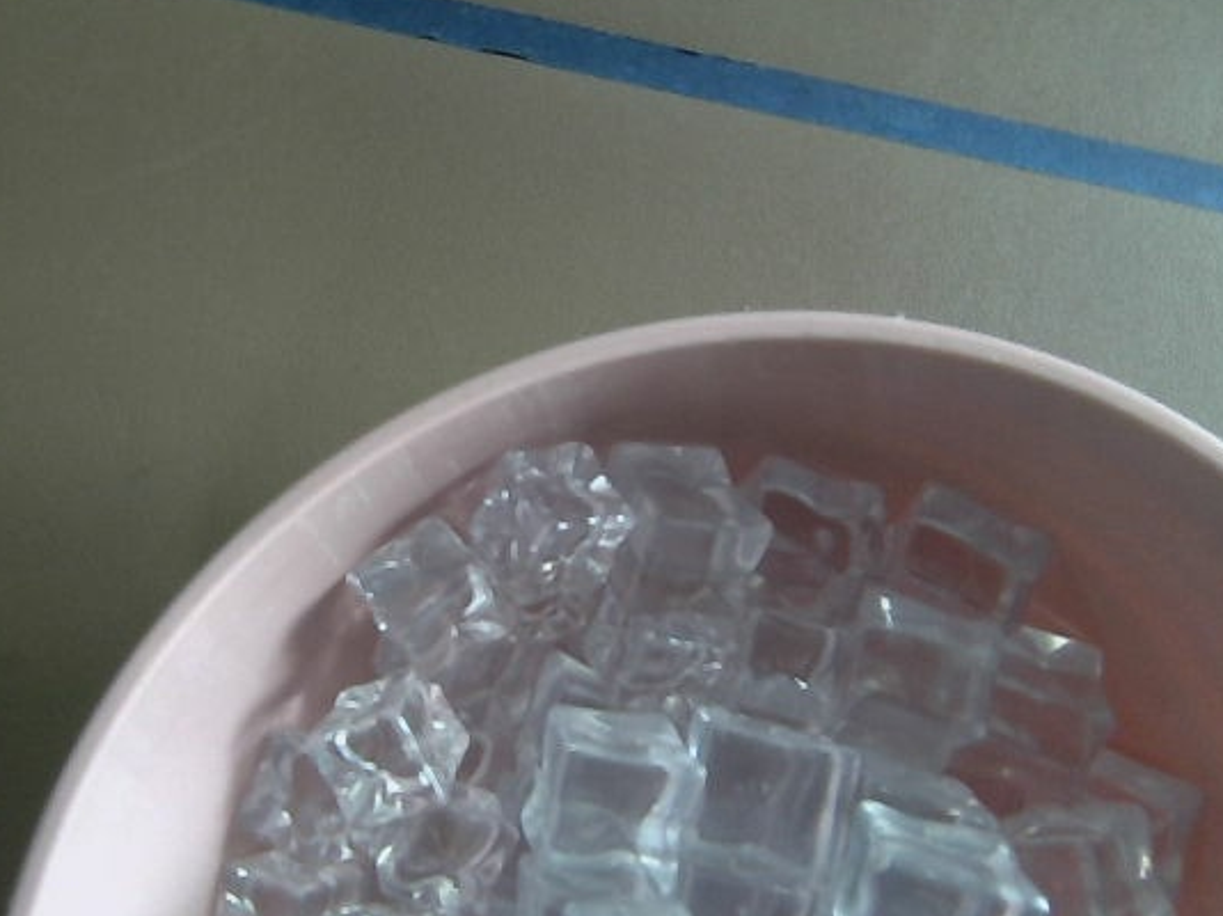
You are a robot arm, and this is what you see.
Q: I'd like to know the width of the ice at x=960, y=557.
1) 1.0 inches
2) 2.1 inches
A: 1
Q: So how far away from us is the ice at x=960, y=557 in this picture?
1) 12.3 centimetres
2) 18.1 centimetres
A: 2
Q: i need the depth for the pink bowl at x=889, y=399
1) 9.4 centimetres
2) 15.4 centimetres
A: 2
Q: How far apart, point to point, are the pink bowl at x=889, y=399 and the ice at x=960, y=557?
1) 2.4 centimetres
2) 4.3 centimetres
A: 2
